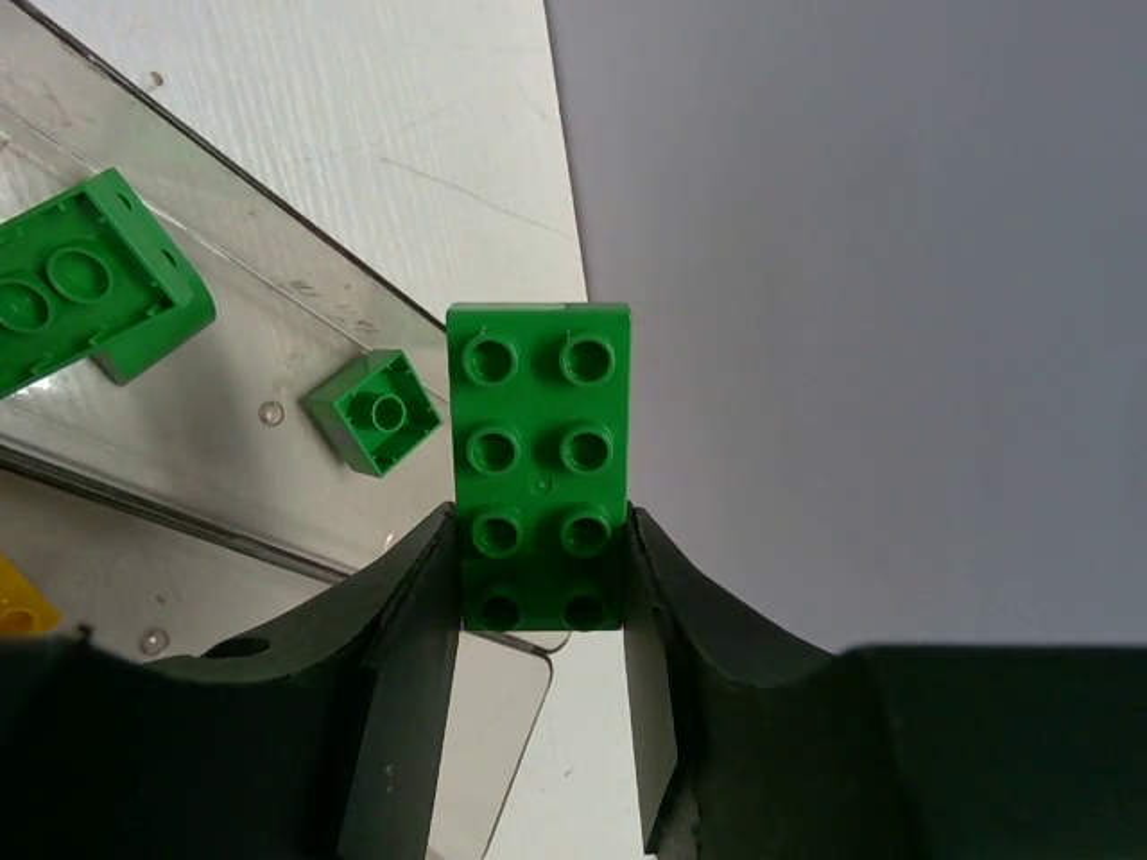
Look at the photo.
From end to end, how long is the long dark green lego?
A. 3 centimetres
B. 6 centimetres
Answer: B.
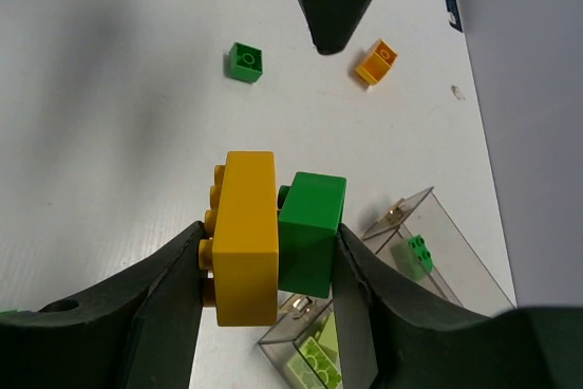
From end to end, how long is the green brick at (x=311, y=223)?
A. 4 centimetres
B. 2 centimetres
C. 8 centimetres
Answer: A.
